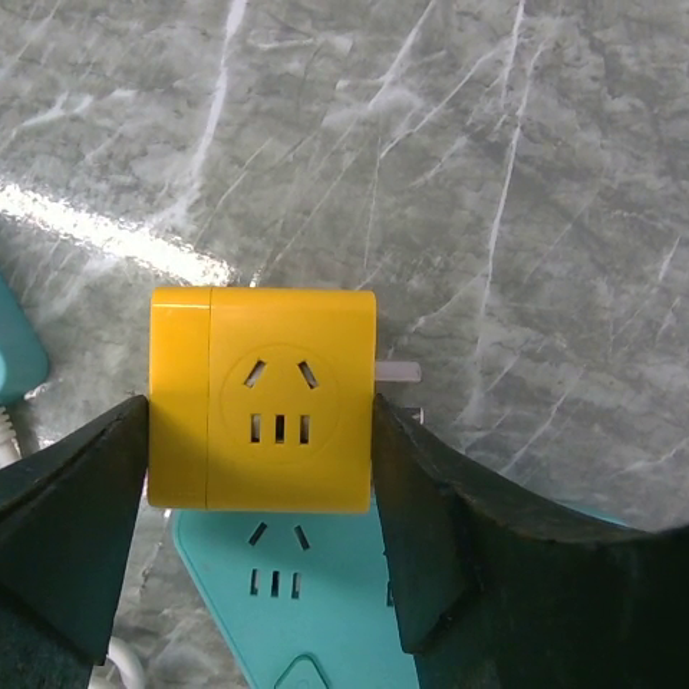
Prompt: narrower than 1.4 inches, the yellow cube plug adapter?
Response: No

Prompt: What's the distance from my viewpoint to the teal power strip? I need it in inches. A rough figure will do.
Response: It's 7 inches away.

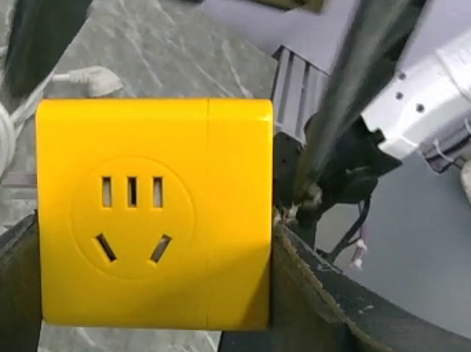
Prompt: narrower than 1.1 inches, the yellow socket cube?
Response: No

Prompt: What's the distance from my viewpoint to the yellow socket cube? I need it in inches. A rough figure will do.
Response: It's 5 inches away.

